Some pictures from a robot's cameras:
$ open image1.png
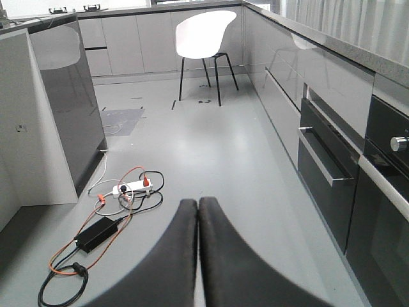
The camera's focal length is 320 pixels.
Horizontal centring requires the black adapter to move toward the right.
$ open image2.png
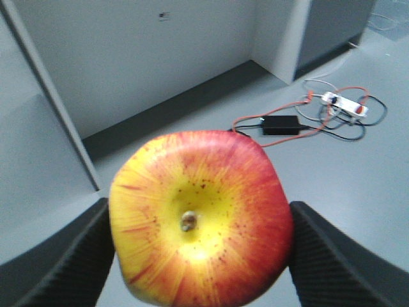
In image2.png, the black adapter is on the right.
